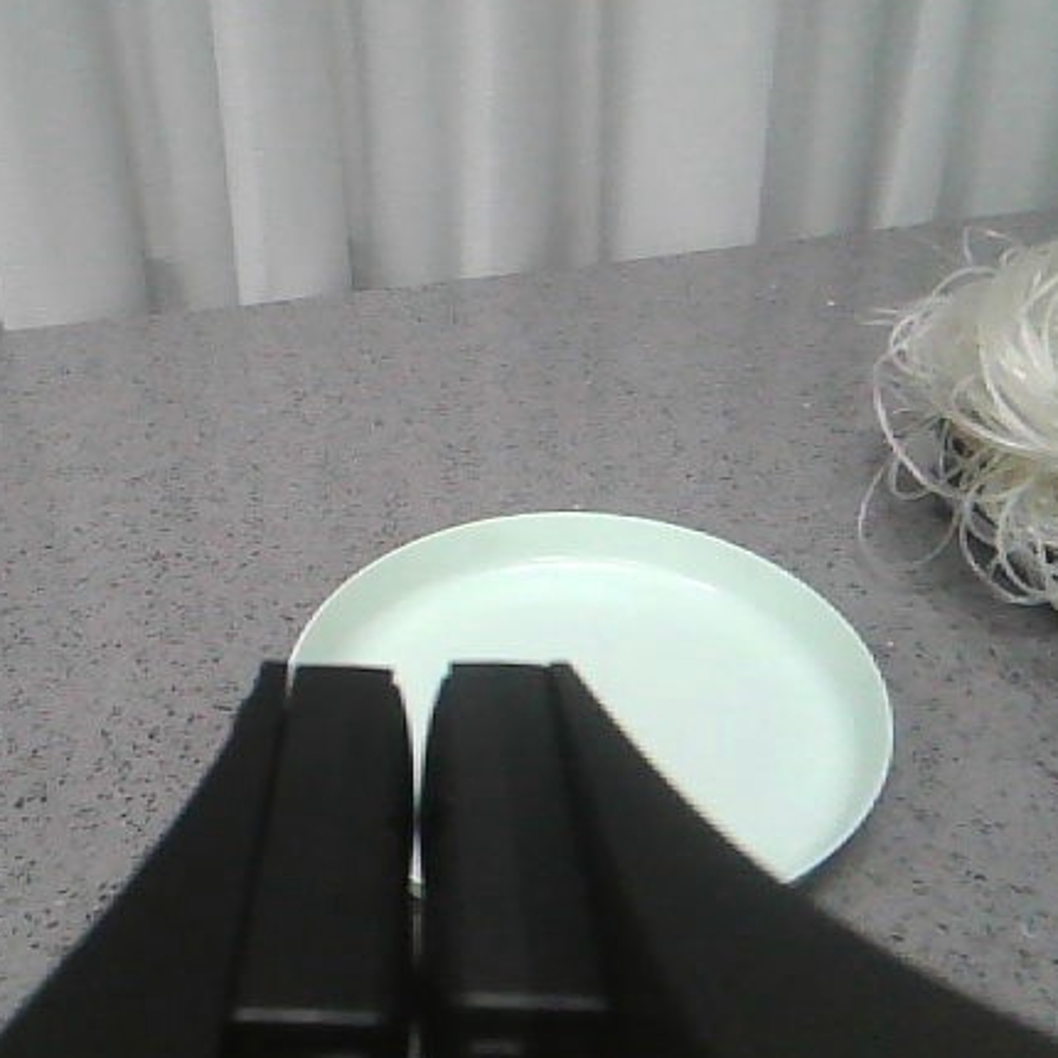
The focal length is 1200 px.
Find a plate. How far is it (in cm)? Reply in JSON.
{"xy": [719, 658], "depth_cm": 40.3}
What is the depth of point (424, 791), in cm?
10.5
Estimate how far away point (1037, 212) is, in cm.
76.0
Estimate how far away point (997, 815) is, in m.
0.345
